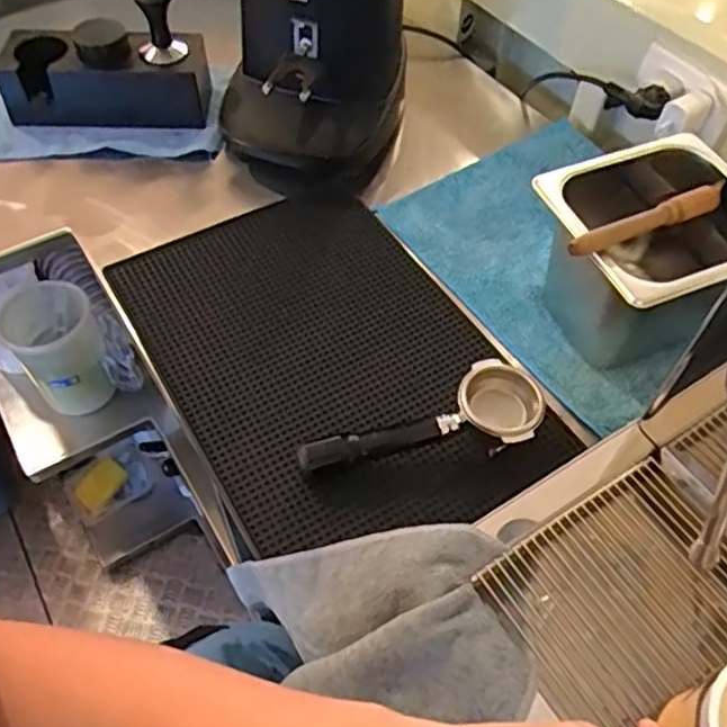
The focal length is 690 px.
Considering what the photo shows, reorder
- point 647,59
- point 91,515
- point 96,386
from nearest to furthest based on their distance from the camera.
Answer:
point 647,59
point 96,386
point 91,515

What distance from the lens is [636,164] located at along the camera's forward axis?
0.61m

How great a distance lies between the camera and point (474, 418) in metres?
0.57

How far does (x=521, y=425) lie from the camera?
563mm

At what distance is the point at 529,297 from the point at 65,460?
75.2 centimetres

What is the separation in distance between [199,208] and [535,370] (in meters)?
0.49

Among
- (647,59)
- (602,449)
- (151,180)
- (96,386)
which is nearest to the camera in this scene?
(602,449)

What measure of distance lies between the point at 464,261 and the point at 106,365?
1.889ft

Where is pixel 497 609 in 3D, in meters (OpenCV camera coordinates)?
(0.083, 0.152, 0.428)

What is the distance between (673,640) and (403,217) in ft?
1.65

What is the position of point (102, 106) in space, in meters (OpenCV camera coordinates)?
(-0.307, -0.303, 0.802)

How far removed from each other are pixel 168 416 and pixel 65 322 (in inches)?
8.29

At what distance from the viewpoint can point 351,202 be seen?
0.78m

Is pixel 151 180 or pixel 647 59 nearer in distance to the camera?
pixel 647 59

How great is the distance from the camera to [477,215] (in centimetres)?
78.5

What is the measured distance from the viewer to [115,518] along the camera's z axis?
55.38 inches

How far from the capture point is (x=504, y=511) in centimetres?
45.7

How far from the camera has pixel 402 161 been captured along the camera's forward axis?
93.6 cm

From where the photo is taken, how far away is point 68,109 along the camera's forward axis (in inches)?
31.44

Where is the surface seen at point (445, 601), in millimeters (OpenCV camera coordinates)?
(49, 142, 411)

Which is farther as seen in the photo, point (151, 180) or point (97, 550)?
point (97, 550)

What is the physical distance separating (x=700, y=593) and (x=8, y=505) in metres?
1.28
